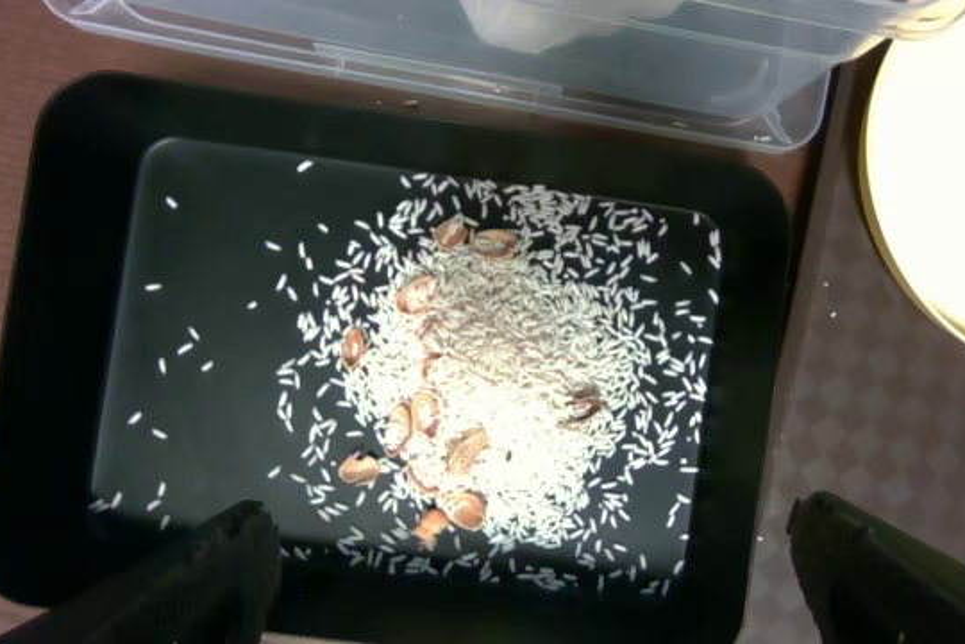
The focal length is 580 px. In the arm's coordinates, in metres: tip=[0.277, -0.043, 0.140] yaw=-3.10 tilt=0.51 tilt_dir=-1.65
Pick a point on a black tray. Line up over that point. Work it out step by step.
Black tray: at (47, 551)
Going straight down, the gripper lands at: (503, 423)
Error right in the picture ≈ -0.170 m
Error up in the picture ≈ -0.047 m
Picture right, in the arm's axes = (cos(yaw), sin(yaw)) = (cos(-3.10), sin(-3.10)) = (-0.999, -0.042)
Picture up, in the arm's axes = (-sin(yaw), cos(yaw)) = (0.042, -0.999)
Move = error right * picture right + error up * picture up = -0.170 * (-0.999, -0.042) + (-0.047) * (0.042, -0.999) = (0.168, 0.054) m
Goal = tip + move = (0.277, -0.043) + (0.168, 0.054) = (0.445, 0.011) m
Length of the move = sqrt(0.168^2 + 0.054^2) = 0.176 m
Lined up to begin with (within 0.02 m)? 0.176 >= 0.02, so no
